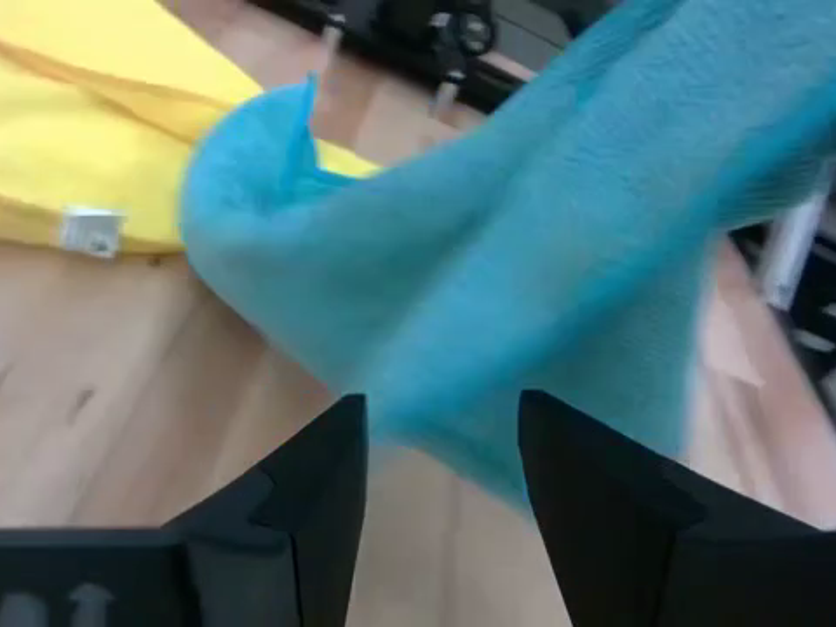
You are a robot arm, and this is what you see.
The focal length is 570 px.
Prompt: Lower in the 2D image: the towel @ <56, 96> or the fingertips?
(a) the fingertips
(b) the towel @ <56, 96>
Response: a

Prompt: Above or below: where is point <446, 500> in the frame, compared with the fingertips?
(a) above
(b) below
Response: b

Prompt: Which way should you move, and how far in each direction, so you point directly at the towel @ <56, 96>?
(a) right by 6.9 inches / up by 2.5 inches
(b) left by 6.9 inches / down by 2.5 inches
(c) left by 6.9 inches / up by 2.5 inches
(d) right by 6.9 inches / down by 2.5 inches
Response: c

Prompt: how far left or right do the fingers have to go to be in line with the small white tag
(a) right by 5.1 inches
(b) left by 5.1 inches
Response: b

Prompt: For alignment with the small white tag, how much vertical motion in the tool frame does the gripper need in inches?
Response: Up by 0.6 inches

